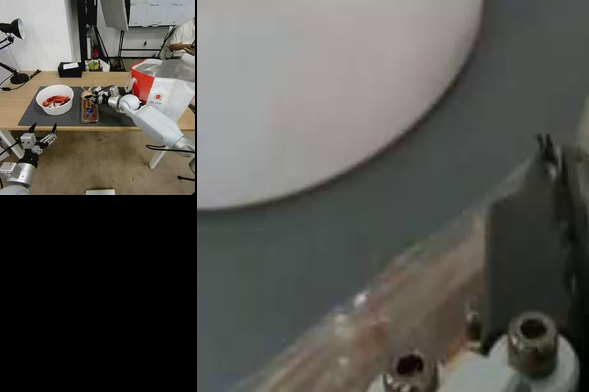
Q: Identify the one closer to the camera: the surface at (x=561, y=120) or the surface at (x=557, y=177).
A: Comparing the surface at (x=561, y=120) and the surface at (x=557, y=177), the smaller distance from the camera belongs to the surface at (x=557, y=177).
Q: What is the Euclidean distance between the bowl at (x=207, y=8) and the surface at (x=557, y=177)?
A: As the crow flies, the bowl at (x=207, y=8) to the surface at (x=557, y=177) is 0.102 meters.
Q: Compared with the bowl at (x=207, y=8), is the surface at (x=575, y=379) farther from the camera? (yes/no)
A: No.
